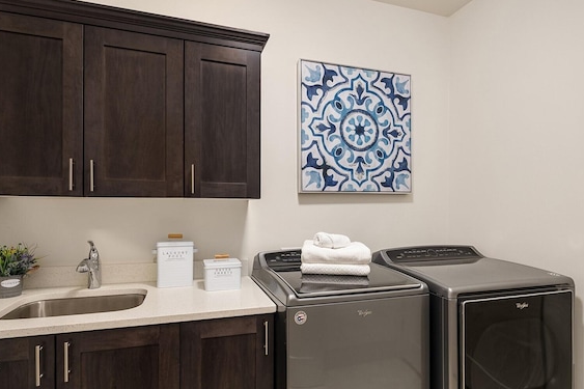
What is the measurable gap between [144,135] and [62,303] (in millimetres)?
884

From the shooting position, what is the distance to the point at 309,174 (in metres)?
2.18

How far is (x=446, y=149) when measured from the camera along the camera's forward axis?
258 centimetres

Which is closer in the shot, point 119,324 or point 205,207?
point 119,324

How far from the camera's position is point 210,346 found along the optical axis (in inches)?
55.6

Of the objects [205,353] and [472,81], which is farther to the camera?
[472,81]

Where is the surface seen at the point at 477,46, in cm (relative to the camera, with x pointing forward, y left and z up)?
(234, -123, 98)

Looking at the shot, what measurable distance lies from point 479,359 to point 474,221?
101cm

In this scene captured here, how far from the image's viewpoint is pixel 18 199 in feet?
5.60

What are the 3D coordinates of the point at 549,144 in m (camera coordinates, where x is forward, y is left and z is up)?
(1.89, -1.36, 0.26)

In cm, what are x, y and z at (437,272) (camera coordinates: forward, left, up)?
(180, -74, -40)

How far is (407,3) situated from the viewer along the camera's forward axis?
2.43 metres

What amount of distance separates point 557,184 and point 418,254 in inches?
31.5

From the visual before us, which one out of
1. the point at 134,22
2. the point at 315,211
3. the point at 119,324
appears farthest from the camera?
the point at 315,211

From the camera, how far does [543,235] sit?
1914mm

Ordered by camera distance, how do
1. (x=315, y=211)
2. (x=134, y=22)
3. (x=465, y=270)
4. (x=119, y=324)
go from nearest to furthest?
(x=119, y=324) < (x=134, y=22) < (x=465, y=270) < (x=315, y=211)

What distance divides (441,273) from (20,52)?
2156 millimetres

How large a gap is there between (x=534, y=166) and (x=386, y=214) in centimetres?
87

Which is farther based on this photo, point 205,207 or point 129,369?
point 205,207

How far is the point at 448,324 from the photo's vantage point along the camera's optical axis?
1566 millimetres

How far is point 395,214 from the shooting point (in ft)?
7.97

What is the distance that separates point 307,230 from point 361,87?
101 cm

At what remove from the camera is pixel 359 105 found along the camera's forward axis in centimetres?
232
